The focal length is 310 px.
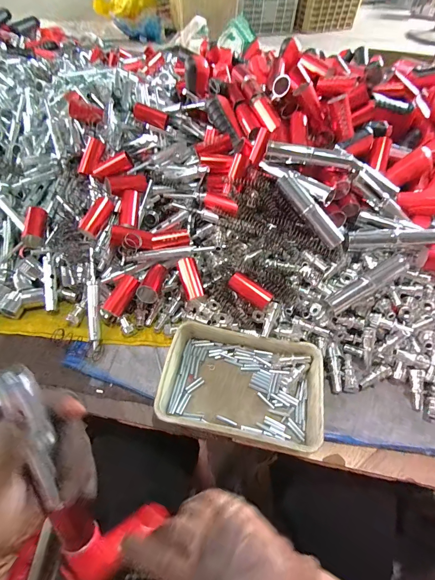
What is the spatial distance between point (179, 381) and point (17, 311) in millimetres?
281

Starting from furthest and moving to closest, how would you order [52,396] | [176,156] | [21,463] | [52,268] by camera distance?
1. [176,156]
2. [52,268]
3. [52,396]
4. [21,463]

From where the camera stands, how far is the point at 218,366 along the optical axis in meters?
0.442

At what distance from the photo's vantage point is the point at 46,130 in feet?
1.892

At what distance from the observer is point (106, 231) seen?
19.29 inches

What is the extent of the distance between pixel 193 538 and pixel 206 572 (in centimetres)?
2.4

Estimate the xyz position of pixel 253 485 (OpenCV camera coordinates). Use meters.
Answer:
(0.097, 0.521, 0.821)

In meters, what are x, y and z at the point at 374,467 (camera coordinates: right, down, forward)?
(0.193, 0.217, 0.378)

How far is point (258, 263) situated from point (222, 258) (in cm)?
5.6

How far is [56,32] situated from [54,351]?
3.720 ft

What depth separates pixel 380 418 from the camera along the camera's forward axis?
412 mm

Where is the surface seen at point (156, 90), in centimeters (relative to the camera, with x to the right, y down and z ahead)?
(-12.4, -40.4, 62.5)

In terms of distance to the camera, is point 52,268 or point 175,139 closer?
point 52,268

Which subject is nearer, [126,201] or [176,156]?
[126,201]

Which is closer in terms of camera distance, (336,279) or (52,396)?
(52,396)

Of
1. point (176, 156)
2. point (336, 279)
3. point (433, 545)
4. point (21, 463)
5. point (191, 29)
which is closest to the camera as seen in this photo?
point (21, 463)

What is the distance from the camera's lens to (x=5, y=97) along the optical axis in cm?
63.3

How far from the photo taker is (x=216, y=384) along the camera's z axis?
0.427m

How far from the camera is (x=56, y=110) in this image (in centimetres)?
57.2

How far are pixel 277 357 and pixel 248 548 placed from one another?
222mm

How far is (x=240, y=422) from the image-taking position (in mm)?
394

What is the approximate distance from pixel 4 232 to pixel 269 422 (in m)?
0.516

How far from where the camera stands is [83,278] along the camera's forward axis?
1.579 feet
